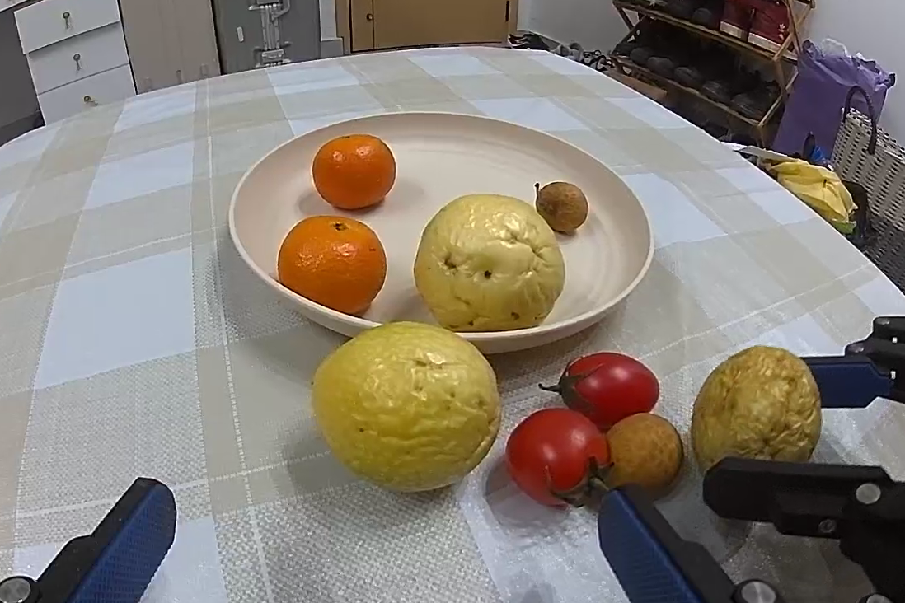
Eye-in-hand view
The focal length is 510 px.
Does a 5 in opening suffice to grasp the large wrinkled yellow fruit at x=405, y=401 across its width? yes
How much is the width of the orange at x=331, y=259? 1.8 in
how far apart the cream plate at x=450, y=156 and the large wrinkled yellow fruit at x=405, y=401 9.5 in
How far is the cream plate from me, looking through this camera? 13.1 in
